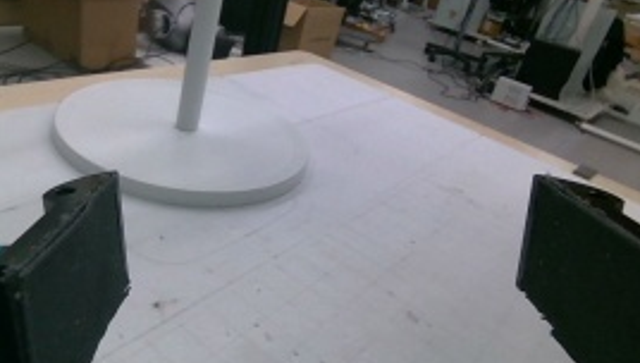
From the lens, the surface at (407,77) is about 3.38 metres away.
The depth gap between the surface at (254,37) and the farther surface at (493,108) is 1.71 metres.
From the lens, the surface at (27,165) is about 0.34 metres away.
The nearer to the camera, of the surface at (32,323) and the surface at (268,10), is the surface at (32,323).
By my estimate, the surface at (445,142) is 0.60 metres from the camera.
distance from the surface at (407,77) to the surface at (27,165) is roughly 3.20 metres
